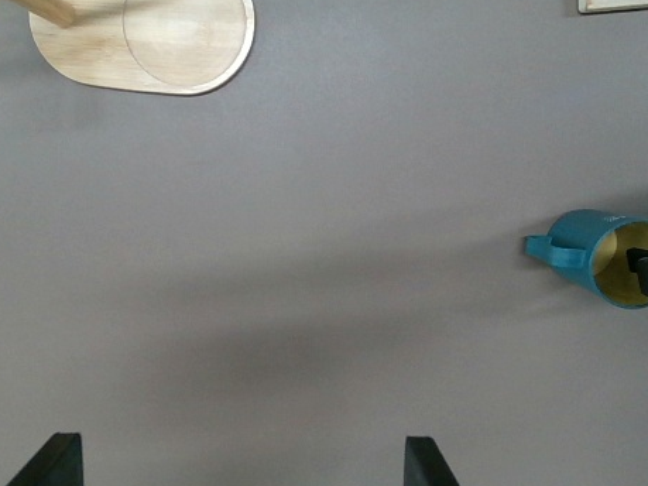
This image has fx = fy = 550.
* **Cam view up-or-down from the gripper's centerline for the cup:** Up
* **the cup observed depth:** 48 centimeters
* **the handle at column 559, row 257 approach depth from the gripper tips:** 33 centimeters
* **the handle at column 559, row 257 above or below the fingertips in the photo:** Above
